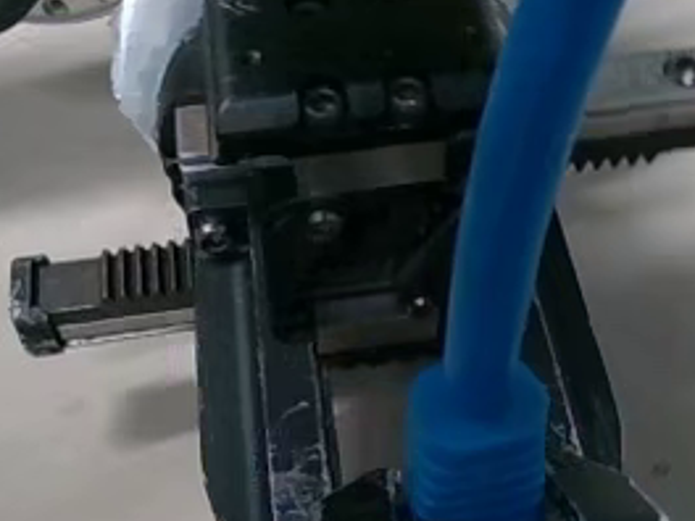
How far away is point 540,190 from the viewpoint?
0.215 ft

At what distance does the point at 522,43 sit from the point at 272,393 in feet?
0.18

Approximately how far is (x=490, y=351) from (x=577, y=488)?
1.6 centimetres

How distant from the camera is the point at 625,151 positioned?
0.435 ft

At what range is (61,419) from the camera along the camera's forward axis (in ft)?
0.54

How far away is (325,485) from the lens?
0.10m

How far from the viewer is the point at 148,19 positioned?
0.14 metres

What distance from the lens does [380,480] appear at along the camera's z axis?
0.277 feet

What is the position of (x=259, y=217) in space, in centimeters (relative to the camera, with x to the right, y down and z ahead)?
(-1.0, -0.5, 12.2)

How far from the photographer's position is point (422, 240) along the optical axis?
5.32 inches

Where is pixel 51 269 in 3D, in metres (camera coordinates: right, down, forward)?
(-0.041, 0.002, 0.147)

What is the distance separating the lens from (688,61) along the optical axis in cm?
13.2

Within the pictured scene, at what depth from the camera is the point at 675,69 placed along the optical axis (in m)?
0.13

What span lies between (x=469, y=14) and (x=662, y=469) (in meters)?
0.07

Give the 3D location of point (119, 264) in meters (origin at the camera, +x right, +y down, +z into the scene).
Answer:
(-0.032, 0.001, 0.146)

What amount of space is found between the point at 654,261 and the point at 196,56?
0.08 meters

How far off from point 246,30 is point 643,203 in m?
0.09
